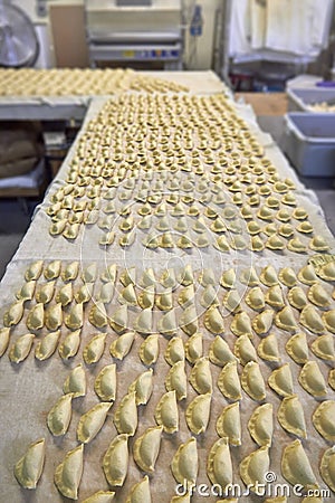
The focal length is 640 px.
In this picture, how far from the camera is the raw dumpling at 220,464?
approximately 90.4 centimeters

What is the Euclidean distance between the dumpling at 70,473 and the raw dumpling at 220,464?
approximately 21.1 centimeters

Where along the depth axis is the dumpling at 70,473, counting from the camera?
approximately 89.3 centimeters

